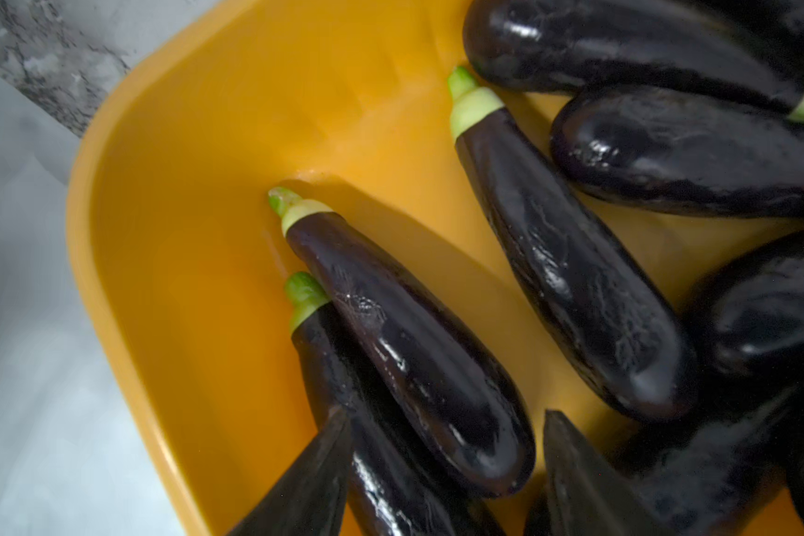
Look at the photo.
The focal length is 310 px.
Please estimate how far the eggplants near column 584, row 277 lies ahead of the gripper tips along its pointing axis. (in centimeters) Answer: 3.7
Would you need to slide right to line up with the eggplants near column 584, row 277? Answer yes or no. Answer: yes
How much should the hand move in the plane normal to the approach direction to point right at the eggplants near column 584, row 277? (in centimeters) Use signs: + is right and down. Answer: [5.2, -2.9]
